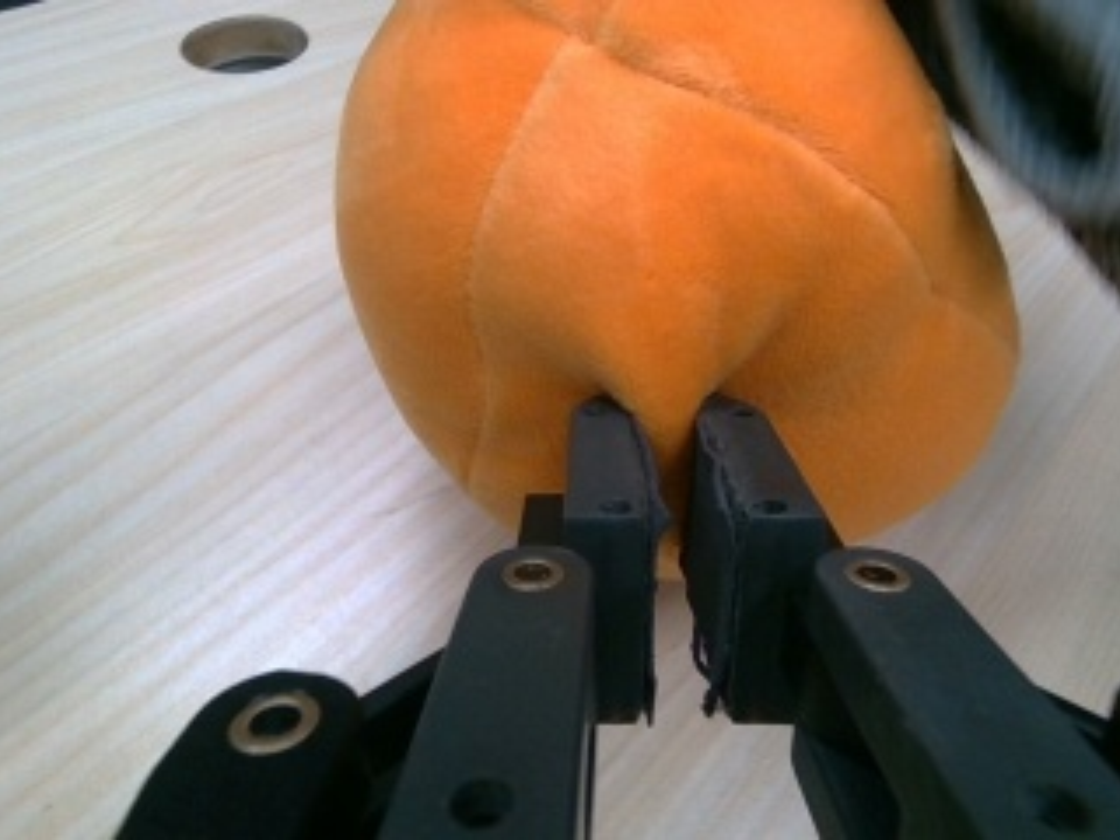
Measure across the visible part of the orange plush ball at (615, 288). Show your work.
Real size ~ 10.0 cm
Edges: (351, 288), (1009, 288)
Size in the image = 1009 - 351 = 658 px
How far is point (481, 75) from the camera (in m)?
0.089
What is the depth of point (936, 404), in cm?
11.7
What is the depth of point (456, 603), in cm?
16.7
